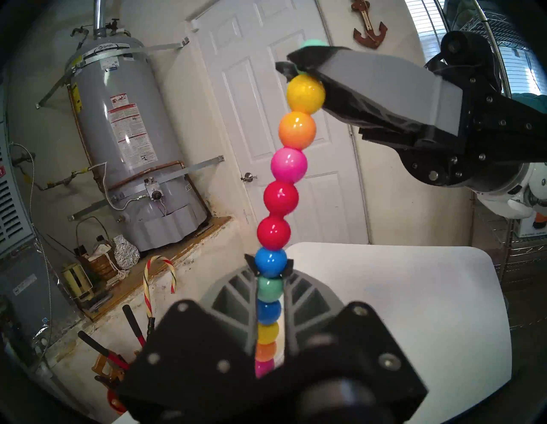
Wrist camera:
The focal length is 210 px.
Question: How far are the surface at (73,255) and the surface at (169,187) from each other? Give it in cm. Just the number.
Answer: 85.8

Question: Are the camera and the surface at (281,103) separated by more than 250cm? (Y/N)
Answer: N

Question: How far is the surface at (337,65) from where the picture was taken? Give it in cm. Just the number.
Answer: 7.5

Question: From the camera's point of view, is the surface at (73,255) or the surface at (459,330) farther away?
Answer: surface at (73,255)

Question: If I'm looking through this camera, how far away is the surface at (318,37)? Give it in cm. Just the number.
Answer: 95.6

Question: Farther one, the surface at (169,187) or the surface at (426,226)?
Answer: surface at (169,187)

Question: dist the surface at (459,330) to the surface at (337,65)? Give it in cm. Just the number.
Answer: 36.4

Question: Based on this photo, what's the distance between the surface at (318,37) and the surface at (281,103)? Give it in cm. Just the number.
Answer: 39.9

